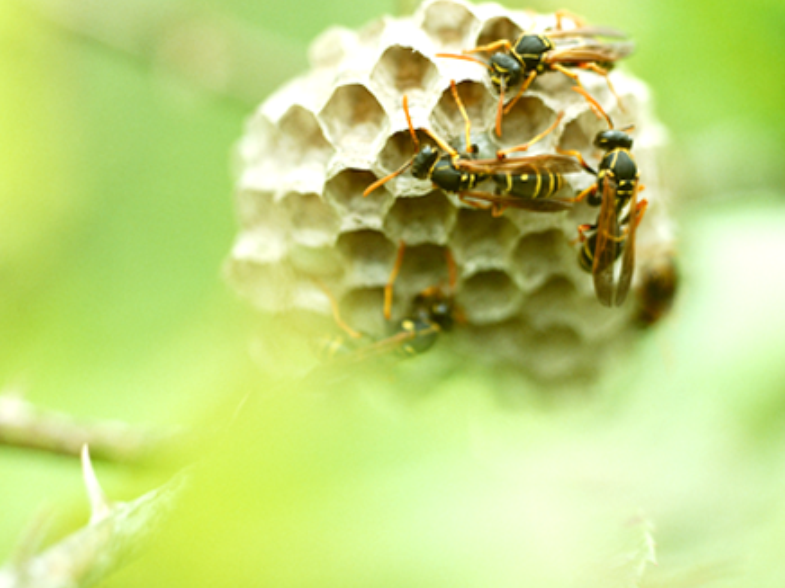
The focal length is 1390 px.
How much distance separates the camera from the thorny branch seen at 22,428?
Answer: Around 158 mm.
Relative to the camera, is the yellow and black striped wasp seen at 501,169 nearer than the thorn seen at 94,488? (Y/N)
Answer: N.
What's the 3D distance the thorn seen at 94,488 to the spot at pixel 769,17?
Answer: Around 131 mm.
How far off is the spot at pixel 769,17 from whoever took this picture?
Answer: Around 202 mm.
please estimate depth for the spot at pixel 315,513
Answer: Around 107 mm.
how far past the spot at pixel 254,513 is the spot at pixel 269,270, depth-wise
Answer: Around 67 mm.
